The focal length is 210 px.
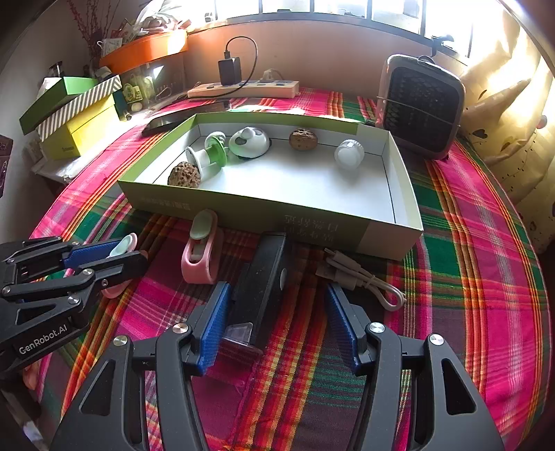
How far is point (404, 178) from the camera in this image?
0.147m

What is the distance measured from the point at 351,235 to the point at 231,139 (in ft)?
0.532

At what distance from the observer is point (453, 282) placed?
4.73 inches

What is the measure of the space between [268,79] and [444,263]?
458 mm

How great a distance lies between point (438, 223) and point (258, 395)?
0.653 ft

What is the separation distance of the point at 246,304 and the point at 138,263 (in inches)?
3.45

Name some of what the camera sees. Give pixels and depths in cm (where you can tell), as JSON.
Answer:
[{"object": "coiled white cable", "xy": [360, 278]}, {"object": "open box", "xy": [243, 208], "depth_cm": 13.3}, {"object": "power strip", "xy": [244, 91], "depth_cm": 37.6}, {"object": "small heater", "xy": [419, 104], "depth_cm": 18.2}]

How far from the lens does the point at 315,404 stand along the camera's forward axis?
0.084 m

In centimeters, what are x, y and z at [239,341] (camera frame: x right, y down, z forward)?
(-1.6, 4.8, 8.5)

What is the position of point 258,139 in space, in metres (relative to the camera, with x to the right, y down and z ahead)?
(-0.018, -0.097, 0.209)

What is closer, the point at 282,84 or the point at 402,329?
the point at 402,329

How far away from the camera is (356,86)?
41.5cm

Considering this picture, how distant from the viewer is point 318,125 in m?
0.211

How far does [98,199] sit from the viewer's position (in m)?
0.194

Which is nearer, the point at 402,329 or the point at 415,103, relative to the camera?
the point at 402,329

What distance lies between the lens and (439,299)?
11.4 centimetres

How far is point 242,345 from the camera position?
85 mm
